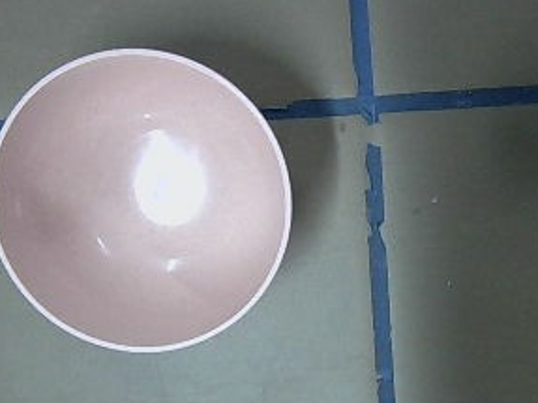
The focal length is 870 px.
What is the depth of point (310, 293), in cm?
49.5
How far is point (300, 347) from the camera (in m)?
0.500
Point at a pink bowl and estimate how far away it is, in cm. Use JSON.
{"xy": [139, 194], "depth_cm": 48.0}
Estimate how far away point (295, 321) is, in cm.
49.8
